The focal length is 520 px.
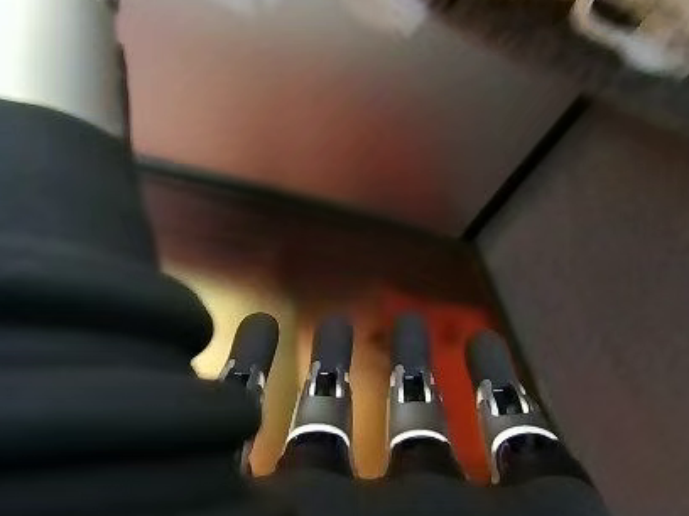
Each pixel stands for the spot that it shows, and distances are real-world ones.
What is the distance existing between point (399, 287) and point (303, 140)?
321 mm

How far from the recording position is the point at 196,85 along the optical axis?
0.836 m

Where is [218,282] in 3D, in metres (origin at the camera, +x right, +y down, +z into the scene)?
(-0.195, 0.036, 0.826)

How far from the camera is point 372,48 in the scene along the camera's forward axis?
0.822m

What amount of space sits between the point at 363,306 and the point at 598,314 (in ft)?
1.258

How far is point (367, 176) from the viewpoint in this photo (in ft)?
3.324

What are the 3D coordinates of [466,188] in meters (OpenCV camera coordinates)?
(0.250, -0.145, 1.067)

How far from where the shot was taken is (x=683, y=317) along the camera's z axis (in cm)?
75.1

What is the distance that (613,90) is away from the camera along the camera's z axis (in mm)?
295

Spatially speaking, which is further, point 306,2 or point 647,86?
point 306,2

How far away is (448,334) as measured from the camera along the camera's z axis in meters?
0.951

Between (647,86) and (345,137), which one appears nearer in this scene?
(647,86)

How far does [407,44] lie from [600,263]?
484 millimetres

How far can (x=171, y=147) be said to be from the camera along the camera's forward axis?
3.002ft

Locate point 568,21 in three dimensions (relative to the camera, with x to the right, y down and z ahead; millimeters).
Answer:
(114, -121, 262)

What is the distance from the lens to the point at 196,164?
0.948 m

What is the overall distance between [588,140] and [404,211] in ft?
1.208

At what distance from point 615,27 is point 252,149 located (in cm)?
74.7

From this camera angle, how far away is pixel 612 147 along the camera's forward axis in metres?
0.905

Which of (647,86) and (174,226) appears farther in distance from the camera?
(174,226)

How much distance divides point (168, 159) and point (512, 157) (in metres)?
0.651
